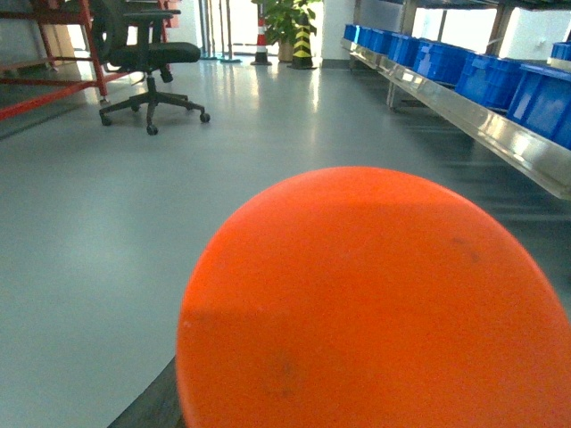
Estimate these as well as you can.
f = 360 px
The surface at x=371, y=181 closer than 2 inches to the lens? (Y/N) N
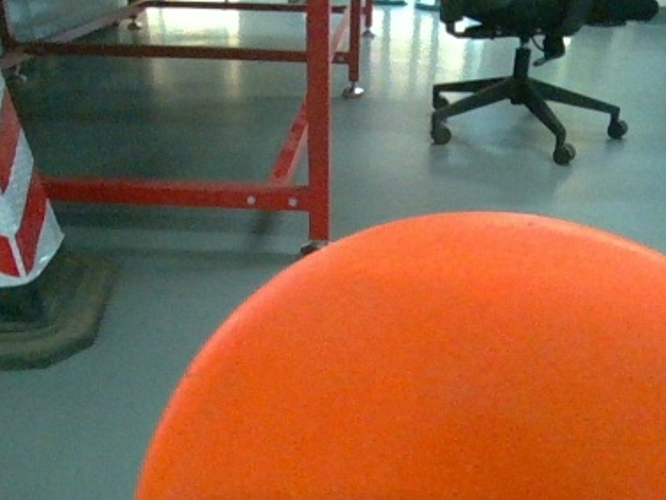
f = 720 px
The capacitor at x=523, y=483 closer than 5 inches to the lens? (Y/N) Y
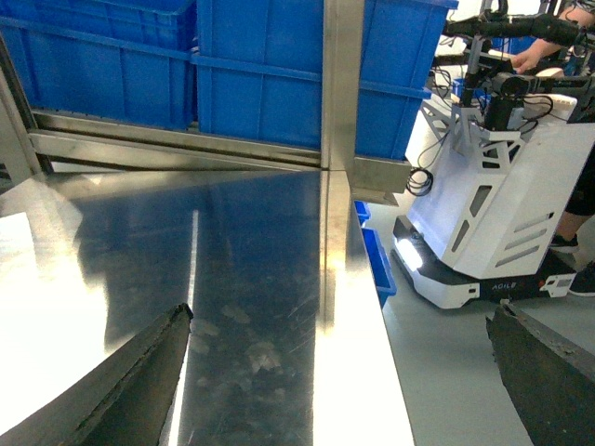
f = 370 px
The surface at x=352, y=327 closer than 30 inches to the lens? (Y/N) Y
